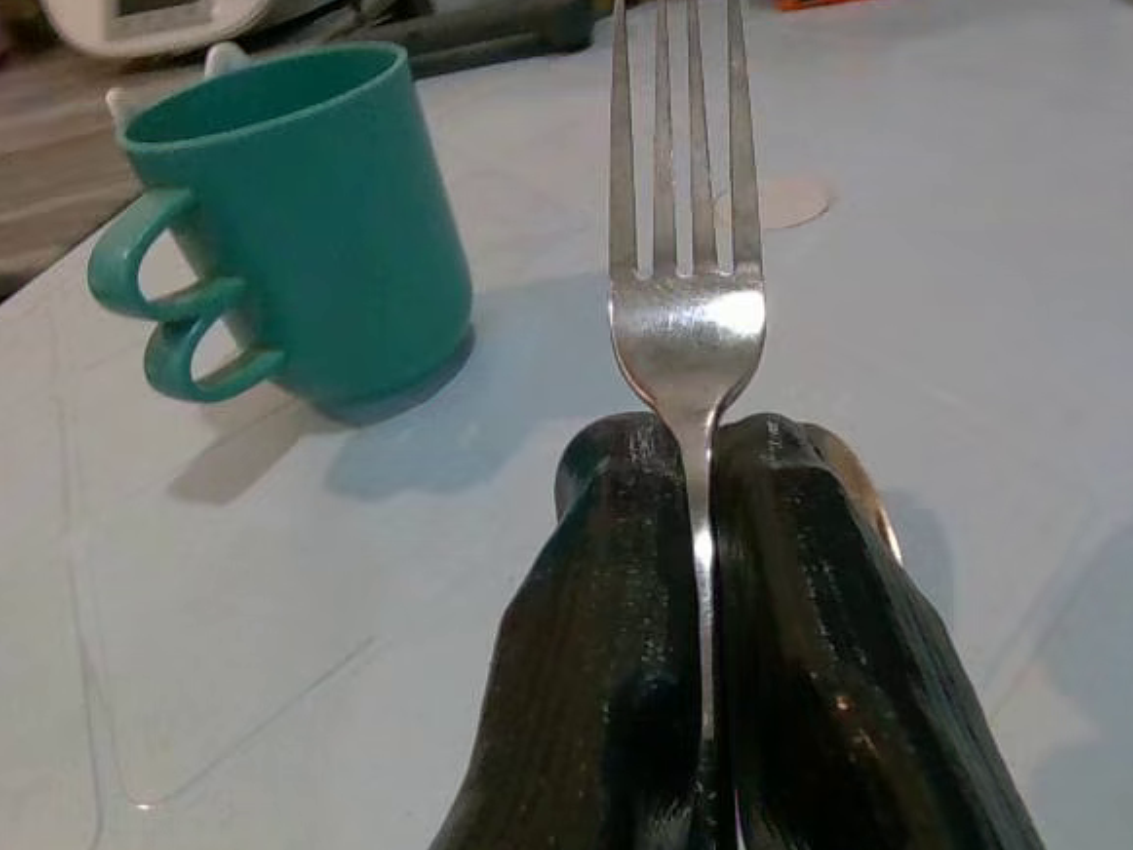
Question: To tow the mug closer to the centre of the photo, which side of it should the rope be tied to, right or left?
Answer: right

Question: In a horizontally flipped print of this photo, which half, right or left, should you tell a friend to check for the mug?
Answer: right

